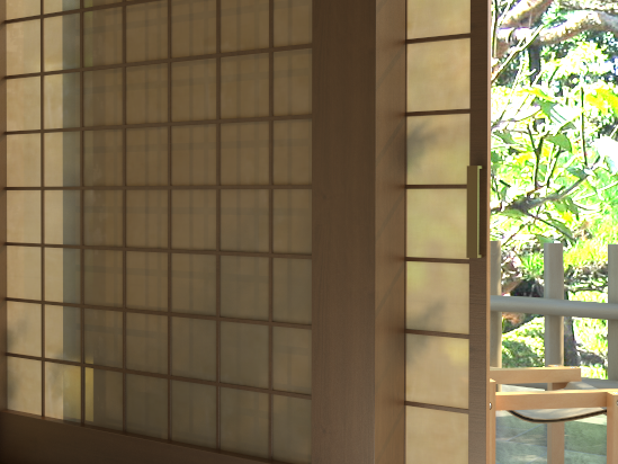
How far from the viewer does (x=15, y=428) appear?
4.49 meters

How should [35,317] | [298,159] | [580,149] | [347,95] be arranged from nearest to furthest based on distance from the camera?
[347,95] → [298,159] → [35,317] → [580,149]

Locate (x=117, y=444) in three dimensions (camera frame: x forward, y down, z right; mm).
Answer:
(4101, 861, -776)

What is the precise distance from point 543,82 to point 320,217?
6104 mm

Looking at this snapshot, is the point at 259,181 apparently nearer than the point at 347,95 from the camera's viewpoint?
No

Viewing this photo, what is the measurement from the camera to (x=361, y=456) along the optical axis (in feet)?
11.0

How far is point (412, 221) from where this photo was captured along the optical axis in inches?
135

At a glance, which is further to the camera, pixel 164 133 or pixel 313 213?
pixel 164 133

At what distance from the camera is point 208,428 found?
387cm

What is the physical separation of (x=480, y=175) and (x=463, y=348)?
1.91 feet

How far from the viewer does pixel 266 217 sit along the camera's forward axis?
3674 mm

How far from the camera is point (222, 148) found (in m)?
3.79

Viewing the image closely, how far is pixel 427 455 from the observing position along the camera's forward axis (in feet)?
11.2

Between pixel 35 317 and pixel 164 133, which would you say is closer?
pixel 164 133

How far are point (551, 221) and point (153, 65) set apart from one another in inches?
228

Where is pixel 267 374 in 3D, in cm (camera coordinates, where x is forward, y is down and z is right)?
(369, 52, -15)

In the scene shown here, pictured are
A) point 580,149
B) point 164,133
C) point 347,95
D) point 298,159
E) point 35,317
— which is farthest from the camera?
point 580,149

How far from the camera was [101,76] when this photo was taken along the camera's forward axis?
417 cm

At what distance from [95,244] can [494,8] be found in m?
5.90

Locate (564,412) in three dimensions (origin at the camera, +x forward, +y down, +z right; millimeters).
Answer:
(3991, 725, 1027)

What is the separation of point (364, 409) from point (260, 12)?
148cm

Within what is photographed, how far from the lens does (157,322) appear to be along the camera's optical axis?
158 inches

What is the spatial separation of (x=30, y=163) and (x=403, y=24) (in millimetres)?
1922
